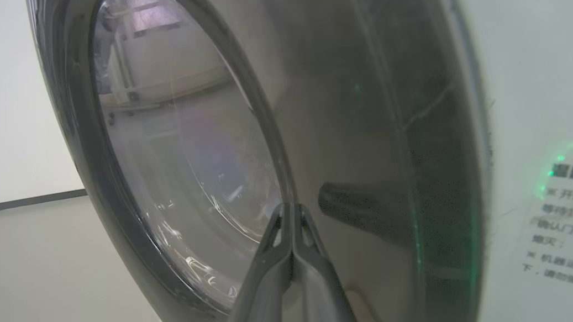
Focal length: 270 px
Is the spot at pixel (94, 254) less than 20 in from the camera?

no

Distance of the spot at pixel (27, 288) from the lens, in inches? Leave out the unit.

31.4

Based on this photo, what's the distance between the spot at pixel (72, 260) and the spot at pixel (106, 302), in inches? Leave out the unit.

12.2

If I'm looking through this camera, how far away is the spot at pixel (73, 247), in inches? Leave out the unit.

37.9

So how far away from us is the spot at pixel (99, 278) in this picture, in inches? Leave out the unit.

31.7

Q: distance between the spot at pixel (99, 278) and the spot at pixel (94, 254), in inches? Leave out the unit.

5.9

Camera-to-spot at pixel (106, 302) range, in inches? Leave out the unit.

27.9

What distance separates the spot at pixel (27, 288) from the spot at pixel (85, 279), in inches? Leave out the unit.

7.5

